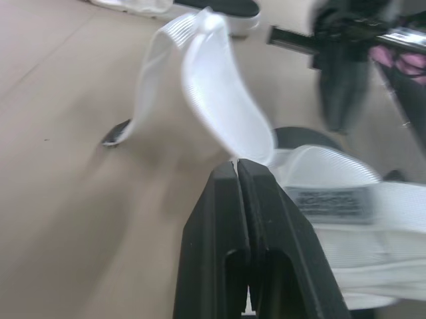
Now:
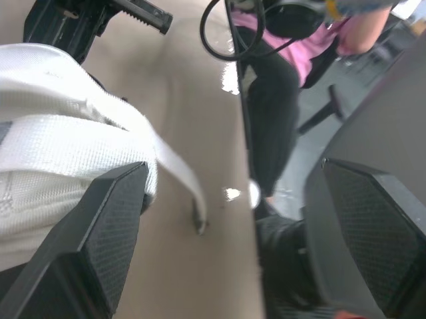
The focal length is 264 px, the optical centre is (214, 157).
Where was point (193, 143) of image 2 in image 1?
hidden
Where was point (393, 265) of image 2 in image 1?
on the gripper
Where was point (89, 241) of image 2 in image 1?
on the gripper
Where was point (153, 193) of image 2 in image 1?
out of view
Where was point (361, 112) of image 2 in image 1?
out of view
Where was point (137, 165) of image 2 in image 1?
out of view
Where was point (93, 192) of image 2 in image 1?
on the gripper
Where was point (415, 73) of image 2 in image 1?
out of view
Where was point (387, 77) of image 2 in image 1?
out of view
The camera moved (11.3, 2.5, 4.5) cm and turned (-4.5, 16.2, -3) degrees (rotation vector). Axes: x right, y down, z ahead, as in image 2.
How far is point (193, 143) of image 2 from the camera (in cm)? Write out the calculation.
Match in image 1: hidden, so can't triangulate
Depth ≈ 22.3 cm
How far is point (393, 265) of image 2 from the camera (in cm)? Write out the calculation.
Match in image 1: it moves with the camera, so can't triangulate
Depth ≈ 6.6 cm
